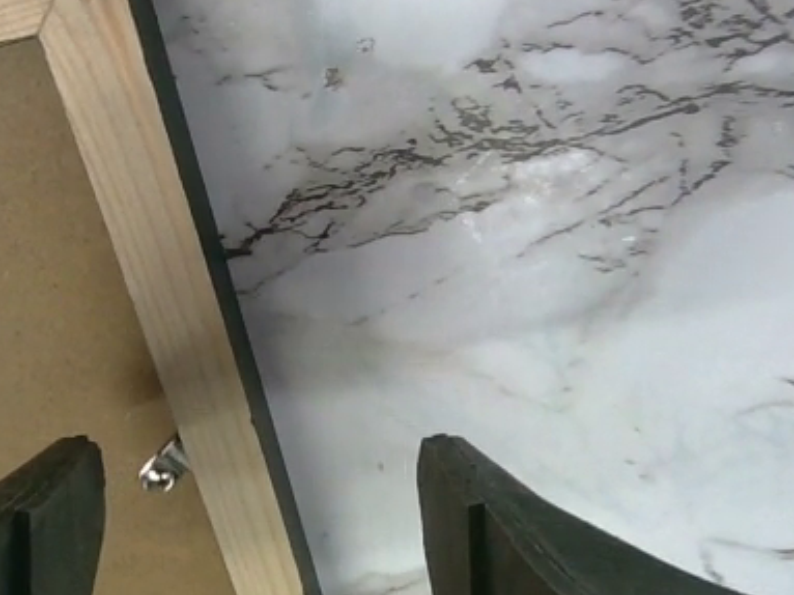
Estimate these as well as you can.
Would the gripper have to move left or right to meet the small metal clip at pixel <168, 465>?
left
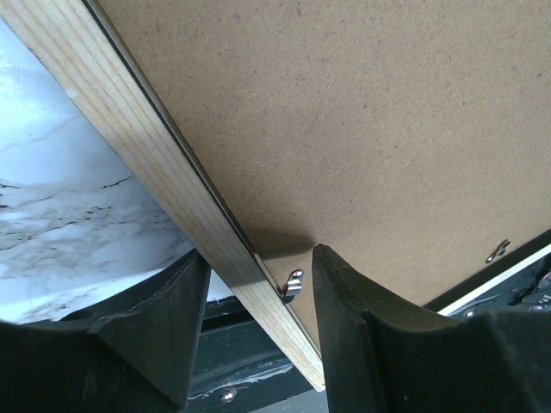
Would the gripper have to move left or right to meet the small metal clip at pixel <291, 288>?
right
